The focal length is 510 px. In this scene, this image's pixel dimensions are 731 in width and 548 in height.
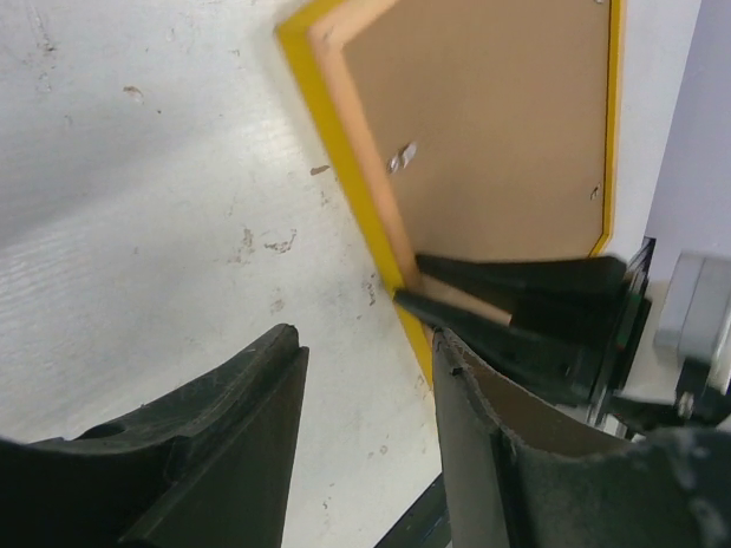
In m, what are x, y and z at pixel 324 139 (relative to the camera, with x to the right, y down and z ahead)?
(-0.020, -0.064, 0.247)

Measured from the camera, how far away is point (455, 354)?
11.3 centimetres

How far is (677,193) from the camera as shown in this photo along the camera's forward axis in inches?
32.62

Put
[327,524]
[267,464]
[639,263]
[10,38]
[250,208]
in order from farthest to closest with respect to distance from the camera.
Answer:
[639,263]
[327,524]
[250,208]
[10,38]
[267,464]

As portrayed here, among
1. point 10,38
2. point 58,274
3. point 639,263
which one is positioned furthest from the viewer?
point 639,263

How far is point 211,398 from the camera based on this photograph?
0.09 metres

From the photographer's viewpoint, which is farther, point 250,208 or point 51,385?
point 250,208

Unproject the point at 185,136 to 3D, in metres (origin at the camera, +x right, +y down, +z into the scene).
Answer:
(-0.069, -0.053, 0.198)

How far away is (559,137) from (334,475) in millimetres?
335

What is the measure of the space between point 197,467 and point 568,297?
229 millimetres

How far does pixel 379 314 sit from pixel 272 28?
18.4 cm

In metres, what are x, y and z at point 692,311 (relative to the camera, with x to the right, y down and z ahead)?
(0.127, 0.014, 0.192)

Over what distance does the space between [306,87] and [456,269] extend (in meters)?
0.13

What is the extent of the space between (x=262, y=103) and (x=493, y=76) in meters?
0.18

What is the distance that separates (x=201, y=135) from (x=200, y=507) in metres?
0.16

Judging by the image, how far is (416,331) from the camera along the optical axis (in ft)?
1.16

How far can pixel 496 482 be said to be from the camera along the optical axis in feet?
0.20

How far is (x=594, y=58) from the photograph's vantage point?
1.472 feet

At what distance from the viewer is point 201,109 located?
0.20 m

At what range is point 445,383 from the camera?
11.5 cm

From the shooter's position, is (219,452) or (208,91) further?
(208,91)

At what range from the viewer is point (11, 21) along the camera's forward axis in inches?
5.84

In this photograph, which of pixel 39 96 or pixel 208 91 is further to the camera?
pixel 208 91
